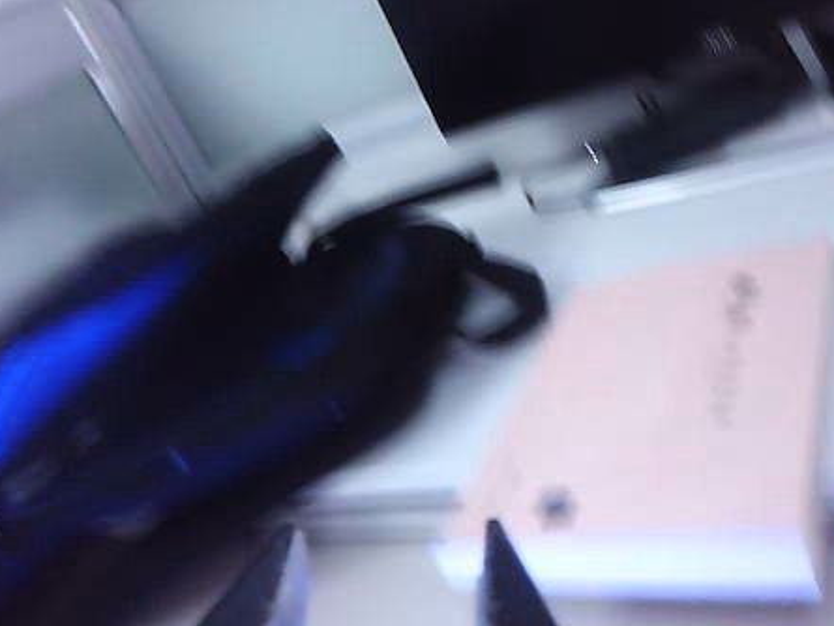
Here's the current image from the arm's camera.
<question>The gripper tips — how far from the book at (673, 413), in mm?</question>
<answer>312 mm</answer>
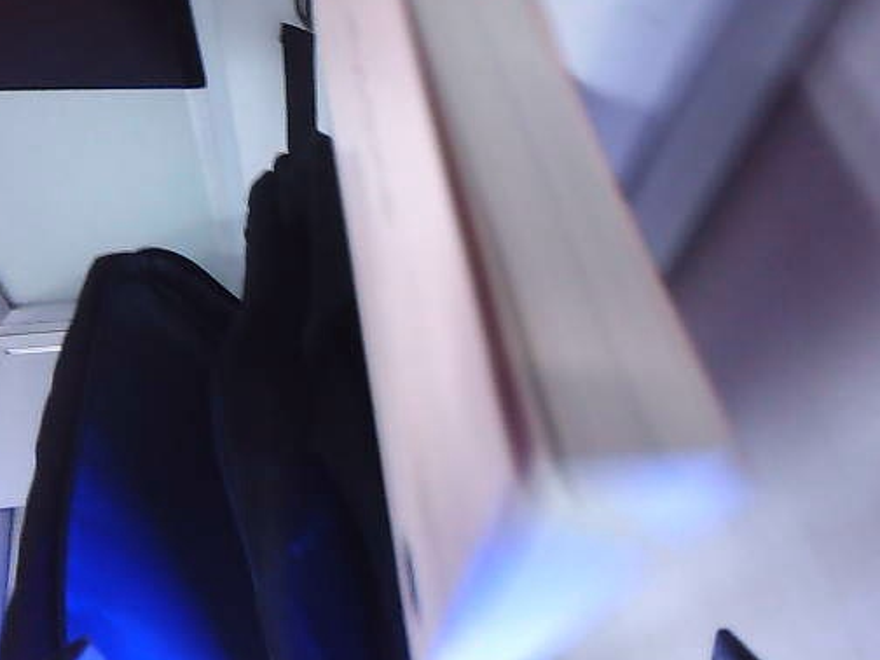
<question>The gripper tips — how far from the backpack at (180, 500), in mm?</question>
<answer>395 mm</answer>
